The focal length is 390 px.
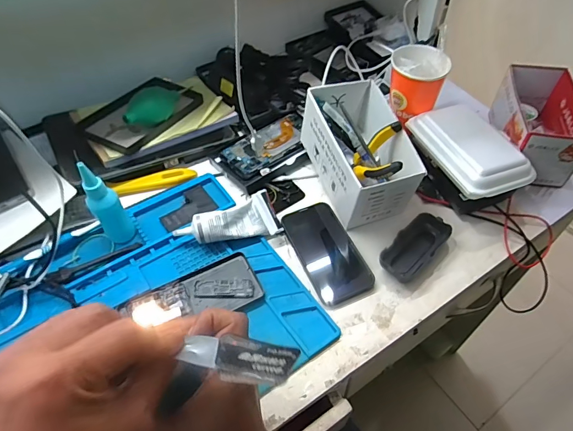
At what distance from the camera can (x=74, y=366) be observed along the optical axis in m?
0.193

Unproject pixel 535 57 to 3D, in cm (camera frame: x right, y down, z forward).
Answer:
(87.5, -54.8, 133.9)

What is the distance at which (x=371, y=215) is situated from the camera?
21.05 inches

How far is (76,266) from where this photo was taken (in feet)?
1.691

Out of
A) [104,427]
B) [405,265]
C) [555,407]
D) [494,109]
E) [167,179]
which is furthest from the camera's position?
[555,407]

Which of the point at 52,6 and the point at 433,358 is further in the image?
the point at 433,358

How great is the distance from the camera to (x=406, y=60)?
60.4 centimetres

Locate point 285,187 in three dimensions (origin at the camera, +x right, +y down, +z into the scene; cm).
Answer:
(0.2, -4.0, 60.4)

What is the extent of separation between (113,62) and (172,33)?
0.111 metres

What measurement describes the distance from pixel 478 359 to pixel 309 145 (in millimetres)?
1043

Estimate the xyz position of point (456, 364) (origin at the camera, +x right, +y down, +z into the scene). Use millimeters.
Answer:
(510, 445, 1085)

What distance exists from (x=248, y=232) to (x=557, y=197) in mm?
466

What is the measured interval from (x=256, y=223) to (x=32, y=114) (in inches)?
16.48

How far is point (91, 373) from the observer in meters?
0.199

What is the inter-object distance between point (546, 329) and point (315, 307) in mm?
1086

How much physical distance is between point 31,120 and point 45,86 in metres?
0.058

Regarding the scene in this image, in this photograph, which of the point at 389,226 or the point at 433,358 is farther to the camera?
the point at 433,358

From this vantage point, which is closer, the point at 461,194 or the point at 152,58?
the point at 461,194

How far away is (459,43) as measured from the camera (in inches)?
64.47

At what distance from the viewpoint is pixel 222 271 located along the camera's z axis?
1.656 ft

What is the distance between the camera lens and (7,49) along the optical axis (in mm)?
645

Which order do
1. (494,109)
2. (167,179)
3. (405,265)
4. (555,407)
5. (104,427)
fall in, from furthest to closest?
(555,407)
(494,109)
(167,179)
(405,265)
(104,427)

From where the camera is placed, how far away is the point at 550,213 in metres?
0.541
